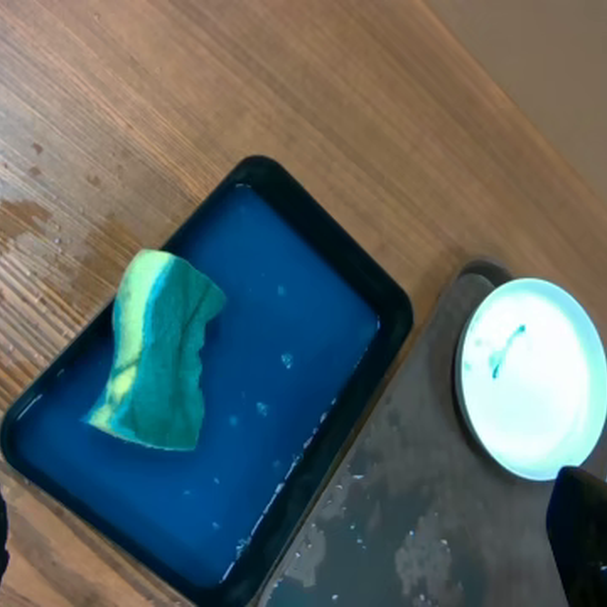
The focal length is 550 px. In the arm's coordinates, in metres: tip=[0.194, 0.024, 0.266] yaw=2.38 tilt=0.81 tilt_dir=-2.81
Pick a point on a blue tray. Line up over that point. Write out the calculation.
Blue tray: pixel (199, 508)
Going straight down, the gripper lands at: (75, 454)
Error right in the picture ≈ 0.083 m
Error up in the picture ≈ -0.035 m
Picture right, in the arm's axes = (cos(yaw), sin(yaw)) = (cos(2.38), sin(2.38)) = (-0.724, 0.690)
Picture up, in the arm's axes = (-sin(yaw), cos(yaw)) = (-0.690, -0.724)
Move = error right × picture right + error up × picture up = 0.083 × (-0.724, 0.690) + (-0.035) × (-0.690, -0.724) = (-0.036, 0.083) m
Goal = tip + move = (0.194, 0.024) + (-0.036, 0.083) = (0.158, 0.107) m
Length of the move = √((-0.036)² + 0.083²) = 0.090 m
Lined up to begin with (within 0.02 m)? 0.090 ≥ 0.02, so no
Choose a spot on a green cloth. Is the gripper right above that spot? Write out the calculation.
Green cloth: pixel (159, 413)
Going straight down, the gripper lands at: (75, 454)
Error right in the picture ≈ 0.041 m
Error up in the picture ≈ 0.025 m
Picture right, in the arm's axes = (cos(yaw), sin(yaw)) = (cos(2.38), sin(2.38)) = (-0.724, 0.690)
Picture up, in the arm's axes = (-sin(yaw), cos(yaw)) = (-0.690, -0.724)
Move = error right × picture right + error up × picture up = 0.041 × (-0.724, 0.690) + 0.025 × (-0.690, -0.724) = (-0.047, 0.010) m
Goal = tip + move = (0.194, 0.024) + (-0.047, 0.010) = (0.147, 0.034) m
Length of the move = √((-0.047)² + 0.010²) = 0.048 m
Lined up (within 0.02 m)? 0.048 ≥ 0.02, so no
